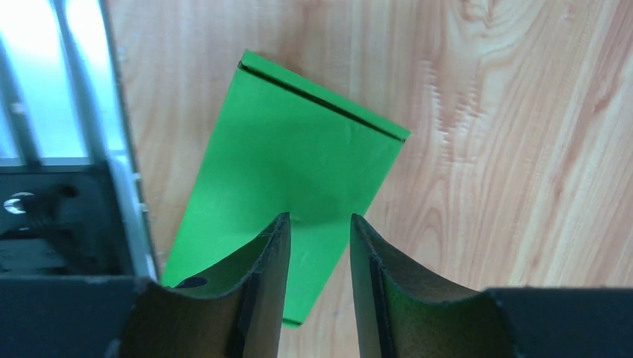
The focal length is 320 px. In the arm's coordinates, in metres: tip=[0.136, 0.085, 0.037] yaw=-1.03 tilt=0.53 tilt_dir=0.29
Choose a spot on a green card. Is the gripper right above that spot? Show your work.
Green card: at (301, 151)
Spot straight below the gripper: (317, 214)
Error right in the image ≈ -0.007 m
Error up in the image ≈ 0.032 m
Image right, in the arm's axes = (cos(yaw), sin(yaw)) = (cos(-1.03), sin(-1.03)) = (0.515, -0.857)
Image up, in the arm's axes = (-sin(yaw), cos(yaw)) = (0.857, 0.515)
Move = error right × image right + error up × image up = -0.007 × (0.515, -0.857) + 0.032 × (0.857, 0.515) = (0.024, 0.022) m
Target = tip + move = (0.136, 0.085) + (0.024, 0.022) = (0.160, 0.107) m
Length of the move = √(0.024² + 0.022²) = 0.033 m
Lined up (within 0.02 m)? 0.033 ≥ 0.02, so no
